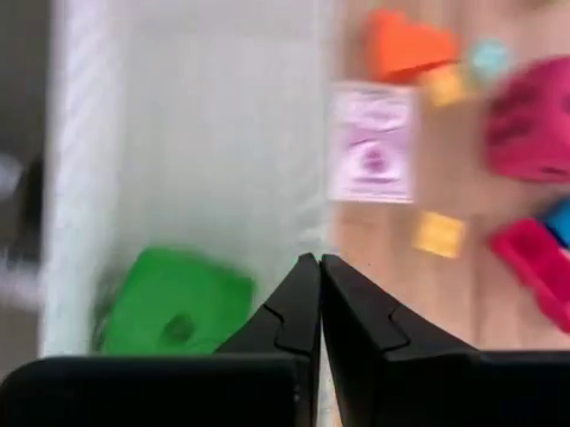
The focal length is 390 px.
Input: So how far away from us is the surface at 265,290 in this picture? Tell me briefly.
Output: 30.8 centimeters from the camera.
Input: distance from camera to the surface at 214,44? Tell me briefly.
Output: It's about 32.3 centimeters away.
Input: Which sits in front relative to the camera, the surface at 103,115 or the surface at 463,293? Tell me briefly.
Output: Going with the surface at 103,115.
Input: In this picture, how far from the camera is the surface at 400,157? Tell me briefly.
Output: Estimated at 31.5 centimeters.
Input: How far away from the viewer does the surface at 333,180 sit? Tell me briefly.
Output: Its depth is about 30.9 centimeters.
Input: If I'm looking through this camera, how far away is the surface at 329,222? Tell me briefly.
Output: Its depth is about 32.3 centimeters.
